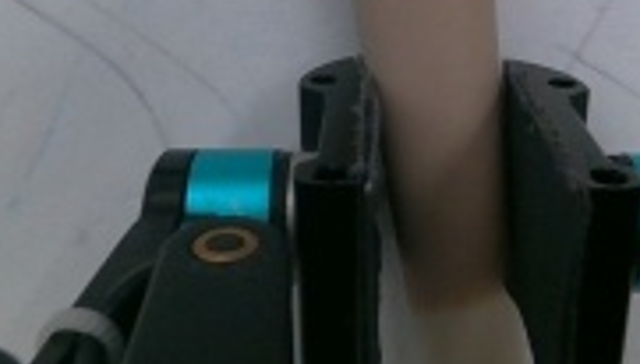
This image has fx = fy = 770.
Which is more close to camera, the spot at <426, 153> or the spot at <634, 146>? Reply in plain English. The spot at <426, 153> is nearer the lens.
distance the spot at <153, 118> and the spot at <624, 143>
Reply in plain English. I'd say 2.6 inches.
What's the straight distance from the spot at <171, 19> over to the spot at <457, 348>? Reply in plain English. I'd say 2.3 inches.
